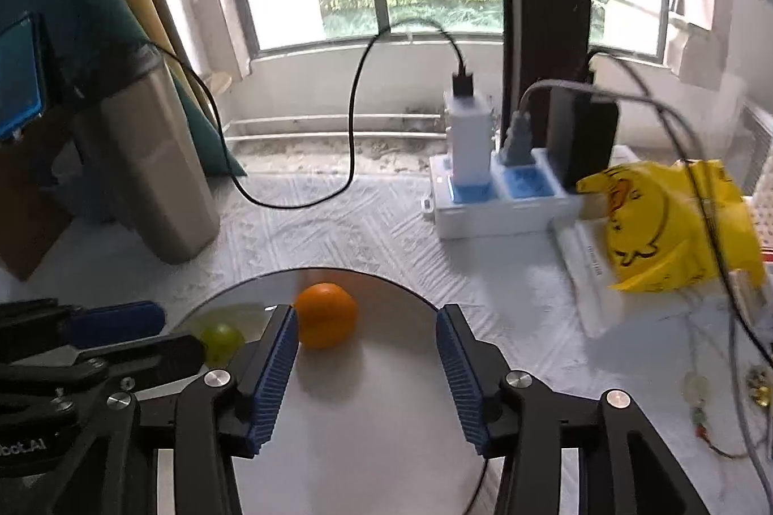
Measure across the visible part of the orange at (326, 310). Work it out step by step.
True span: about 3.5 cm
Endpoints: (320, 282), (334, 347)
Span in pixels = sqrt((334 - 320)^2 + (347 - 282)^2) = 66 px
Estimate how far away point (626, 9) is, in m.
1.154
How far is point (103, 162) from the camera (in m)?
0.189
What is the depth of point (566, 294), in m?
0.186
